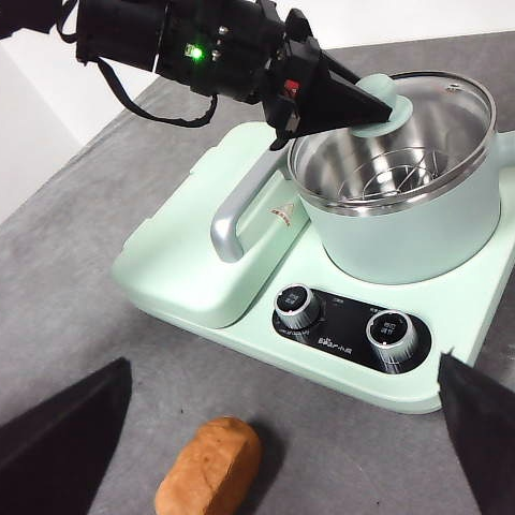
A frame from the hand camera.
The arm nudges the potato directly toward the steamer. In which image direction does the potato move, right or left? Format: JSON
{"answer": "right"}

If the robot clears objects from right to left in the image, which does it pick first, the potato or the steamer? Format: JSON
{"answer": "the steamer"}

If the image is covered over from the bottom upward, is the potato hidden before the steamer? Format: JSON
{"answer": "yes"}

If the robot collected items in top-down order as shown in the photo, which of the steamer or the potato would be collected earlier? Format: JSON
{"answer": "the steamer"}

